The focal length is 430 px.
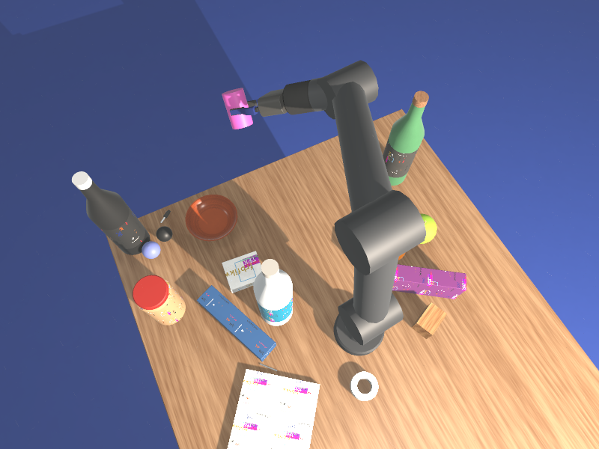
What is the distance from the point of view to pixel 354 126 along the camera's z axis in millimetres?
712

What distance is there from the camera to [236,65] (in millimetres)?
2496

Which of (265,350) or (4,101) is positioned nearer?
(265,350)

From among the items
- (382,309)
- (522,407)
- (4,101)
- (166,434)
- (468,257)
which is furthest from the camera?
(4,101)

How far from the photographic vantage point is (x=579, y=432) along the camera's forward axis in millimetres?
900

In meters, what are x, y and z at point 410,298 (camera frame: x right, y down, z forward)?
(0.263, 0.176, 1.015)

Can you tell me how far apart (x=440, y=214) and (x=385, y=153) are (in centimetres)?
22.0

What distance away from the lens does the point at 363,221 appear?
1.811 feet

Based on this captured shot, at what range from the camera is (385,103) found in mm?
2390

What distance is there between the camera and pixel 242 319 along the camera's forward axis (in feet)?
3.128

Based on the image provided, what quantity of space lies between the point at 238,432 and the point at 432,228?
624 mm

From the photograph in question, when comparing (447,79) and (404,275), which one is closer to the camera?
(404,275)

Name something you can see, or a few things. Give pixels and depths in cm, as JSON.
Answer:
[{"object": "block", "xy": [429, 320], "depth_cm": 94.5}, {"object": "bottle", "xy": [405, 140], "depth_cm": 97.0}, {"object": "box", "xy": [236, 322], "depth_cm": 95.0}]

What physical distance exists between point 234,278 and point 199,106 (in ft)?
5.312

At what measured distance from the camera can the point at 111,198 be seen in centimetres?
87.4

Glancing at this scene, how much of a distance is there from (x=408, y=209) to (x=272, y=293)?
1.102 ft

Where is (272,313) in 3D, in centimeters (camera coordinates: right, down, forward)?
(-5.4, 18.0, 87.0)

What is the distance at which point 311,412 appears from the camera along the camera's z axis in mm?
897
